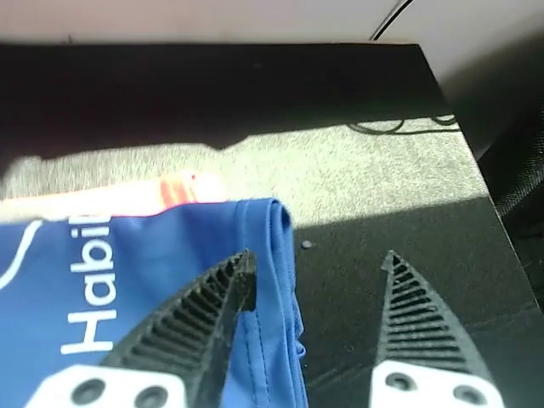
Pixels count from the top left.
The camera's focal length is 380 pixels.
* **3D distance between pixel column 59, row 87 and pixel column 513, row 378:** 16.5 inches
* **pixel column 450, row 286 camera range:** 12.6 inches
* **pixel column 159, row 83 distance to camera:** 12.4 inches
* **pixel column 159, row 83 to pixel column 484, row 251 straight line:** 12.4 inches
* **depth of pixel column 59, row 87:** 11.5 inches
* **farther one between pixel column 484, row 251 and pixel column 151, row 163:** Pixel column 484, row 251
